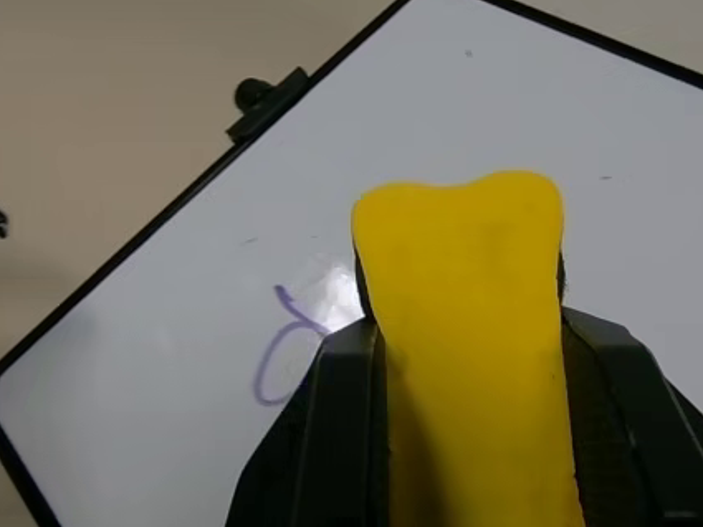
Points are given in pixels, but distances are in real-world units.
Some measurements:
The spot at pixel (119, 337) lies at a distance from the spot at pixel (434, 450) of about 12.7 cm.
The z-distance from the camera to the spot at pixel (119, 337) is 18.9 cm.
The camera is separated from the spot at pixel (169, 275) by 19.5 cm.
